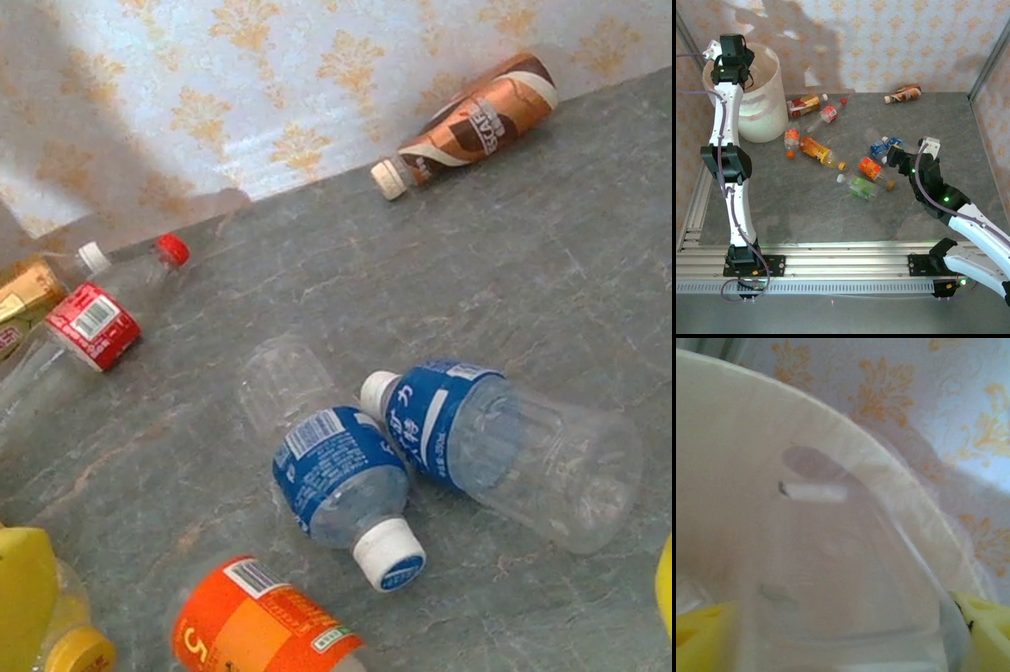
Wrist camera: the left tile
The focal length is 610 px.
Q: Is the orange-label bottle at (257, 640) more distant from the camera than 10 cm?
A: Yep.
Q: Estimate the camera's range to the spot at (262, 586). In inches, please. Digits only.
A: 11.3
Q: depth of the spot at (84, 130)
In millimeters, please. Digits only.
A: 554
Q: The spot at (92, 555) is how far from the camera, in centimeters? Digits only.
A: 39.9
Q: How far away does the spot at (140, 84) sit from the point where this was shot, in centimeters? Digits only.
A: 52.5
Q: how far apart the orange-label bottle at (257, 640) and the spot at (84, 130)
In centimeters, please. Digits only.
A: 47.3
